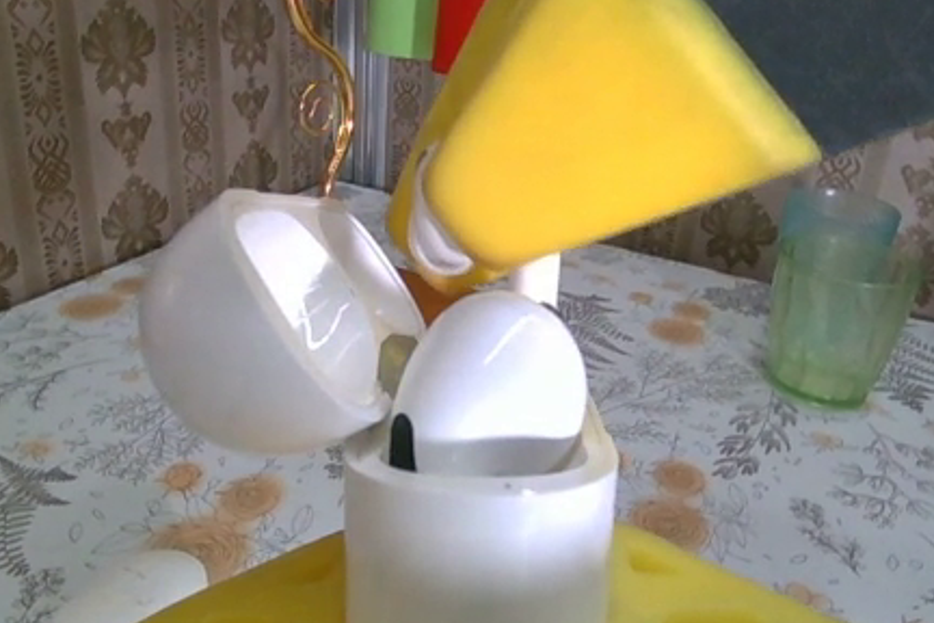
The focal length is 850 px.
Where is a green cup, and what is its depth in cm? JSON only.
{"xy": [844, 288], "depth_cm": 48.0}
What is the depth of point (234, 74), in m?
0.741
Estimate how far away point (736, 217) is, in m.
0.752
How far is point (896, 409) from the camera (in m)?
0.526
